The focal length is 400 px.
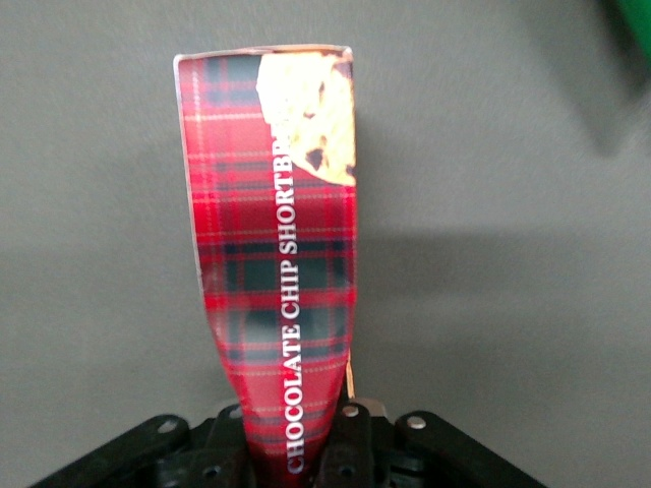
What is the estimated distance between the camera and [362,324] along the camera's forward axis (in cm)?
19.4

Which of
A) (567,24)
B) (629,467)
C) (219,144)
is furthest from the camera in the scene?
(629,467)

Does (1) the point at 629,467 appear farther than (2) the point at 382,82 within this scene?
Yes

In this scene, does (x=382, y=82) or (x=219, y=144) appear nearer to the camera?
(x=219, y=144)

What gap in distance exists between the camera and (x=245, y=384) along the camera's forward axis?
0.09m

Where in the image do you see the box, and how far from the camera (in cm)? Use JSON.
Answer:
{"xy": [277, 255], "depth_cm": 8.8}

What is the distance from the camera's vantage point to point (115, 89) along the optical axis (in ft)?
0.57

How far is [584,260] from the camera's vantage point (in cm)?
18.9

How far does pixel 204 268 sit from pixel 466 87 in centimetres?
14.5

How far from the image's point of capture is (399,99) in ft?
0.57

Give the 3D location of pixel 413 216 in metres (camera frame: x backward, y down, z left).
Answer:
(-0.184, -0.016, -0.040)

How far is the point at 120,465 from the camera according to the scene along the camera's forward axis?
0.09 meters

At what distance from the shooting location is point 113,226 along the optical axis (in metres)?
0.18

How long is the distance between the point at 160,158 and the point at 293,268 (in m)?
0.12

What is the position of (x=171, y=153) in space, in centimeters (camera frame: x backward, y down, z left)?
(-17.8, -4.4, 7.1)

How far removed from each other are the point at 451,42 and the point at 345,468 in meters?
0.17

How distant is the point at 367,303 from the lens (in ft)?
0.63
